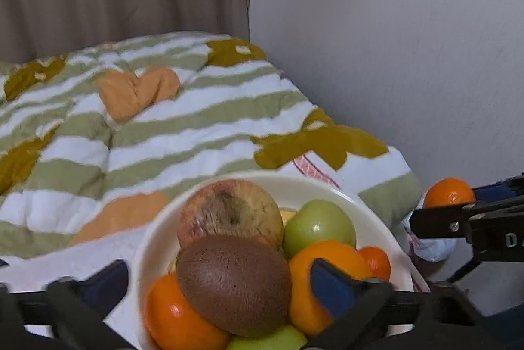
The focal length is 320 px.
[INFO] farther target (the brown kiwi at 235,280, the striped flowered quilt at 37,157): The striped flowered quilt
[INFO] the brown kiwi at 235,280 est. width: 6.0 centimetres
[INFO] range the striped flowered quilt at 37,157 to the brown kiwi at 235,280: 56.6 centimetres
